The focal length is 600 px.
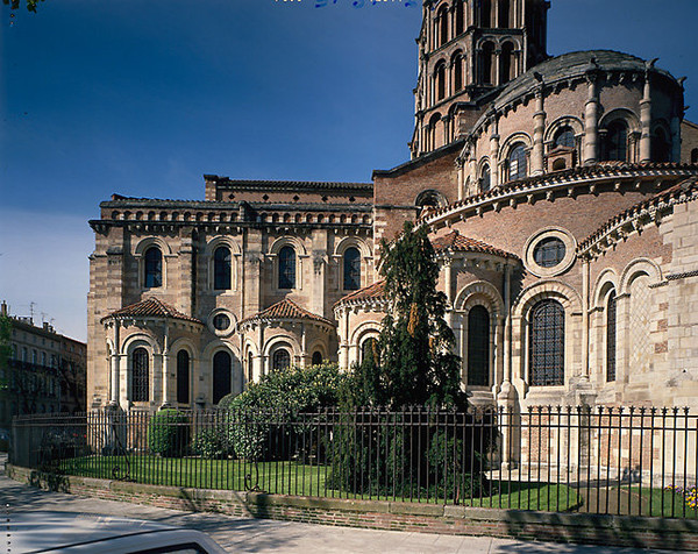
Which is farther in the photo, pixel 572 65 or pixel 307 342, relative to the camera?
pixel 307 342

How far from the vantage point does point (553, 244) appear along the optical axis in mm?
20281

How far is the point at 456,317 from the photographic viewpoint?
19500mm

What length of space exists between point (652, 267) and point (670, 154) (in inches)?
404

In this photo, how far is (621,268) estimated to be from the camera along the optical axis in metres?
17.1

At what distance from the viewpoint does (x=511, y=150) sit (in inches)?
996

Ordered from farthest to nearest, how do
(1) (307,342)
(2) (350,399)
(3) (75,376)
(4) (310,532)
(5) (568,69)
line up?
(3) (75,376) > (1) (307,342) > (5) (568,69) > (2) (350,399) > (4) (310,532)

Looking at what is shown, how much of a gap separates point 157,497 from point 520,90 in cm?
2072

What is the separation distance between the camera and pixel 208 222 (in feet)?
105

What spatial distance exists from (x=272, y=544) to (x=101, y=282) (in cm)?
2609

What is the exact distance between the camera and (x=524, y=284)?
67.0 feet

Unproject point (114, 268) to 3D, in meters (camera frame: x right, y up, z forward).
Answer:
(-12.36, 0.46, 31.58)

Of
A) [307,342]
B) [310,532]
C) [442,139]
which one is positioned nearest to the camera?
[310,532]

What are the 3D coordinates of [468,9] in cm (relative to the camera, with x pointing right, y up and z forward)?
(700, 1568, 3516)

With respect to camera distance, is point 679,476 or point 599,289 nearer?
point 679,476

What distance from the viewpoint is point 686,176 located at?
758 inches

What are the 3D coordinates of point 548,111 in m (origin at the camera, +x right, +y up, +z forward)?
(7.93, 6.59, 23.80)

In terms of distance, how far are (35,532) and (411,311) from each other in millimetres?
10582

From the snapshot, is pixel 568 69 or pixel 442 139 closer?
pixel 568 69

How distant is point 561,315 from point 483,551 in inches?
491

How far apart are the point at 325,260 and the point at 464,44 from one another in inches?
606

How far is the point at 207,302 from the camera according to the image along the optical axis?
31859 millimetres

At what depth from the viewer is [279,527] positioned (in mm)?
10328
